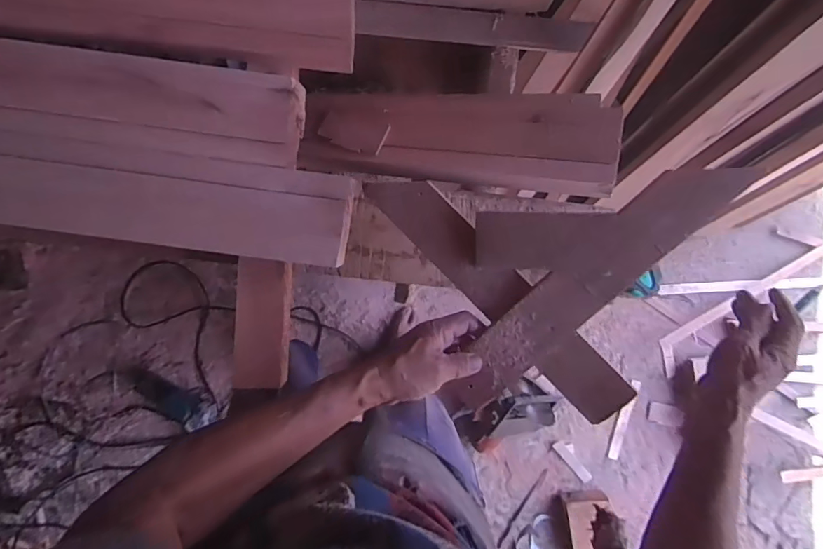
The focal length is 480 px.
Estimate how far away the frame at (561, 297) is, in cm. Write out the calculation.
Opposite edges: (363, 190), (757, 170)
Real size ≈ 42.8 cm
Size in the image = √((757 − 363)² + (190 − 170)²) = 395 px
Depth = focal length × real size / size in the image = 480 × 42.8 / 395 = 52.0 cm
